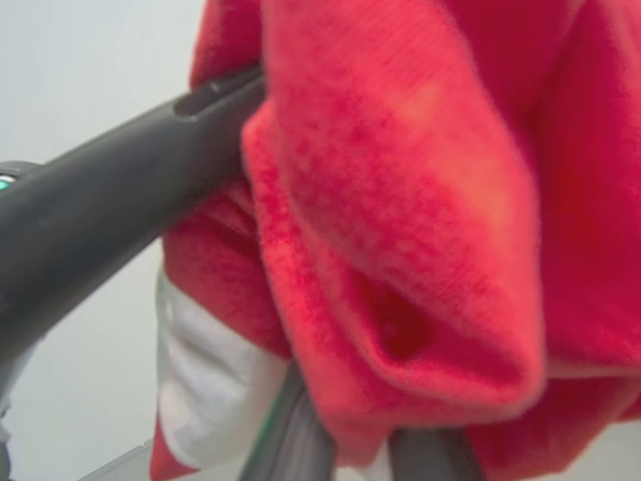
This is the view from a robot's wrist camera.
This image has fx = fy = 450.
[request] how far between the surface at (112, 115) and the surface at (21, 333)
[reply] 58.9 centimetres
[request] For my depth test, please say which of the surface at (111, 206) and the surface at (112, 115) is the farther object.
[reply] the surface at (112, 115)
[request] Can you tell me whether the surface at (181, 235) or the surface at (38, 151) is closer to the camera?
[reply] the surface at (181, 235)
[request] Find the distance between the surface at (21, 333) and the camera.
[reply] 8.5 centimetres
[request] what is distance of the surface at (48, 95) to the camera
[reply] 55.3 centimetres
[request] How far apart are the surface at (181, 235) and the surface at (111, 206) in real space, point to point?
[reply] 1.8 centimetres
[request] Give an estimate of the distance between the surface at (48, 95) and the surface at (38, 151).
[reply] 6.9 centimetres
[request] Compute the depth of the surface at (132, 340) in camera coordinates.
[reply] 69.8 centimetres
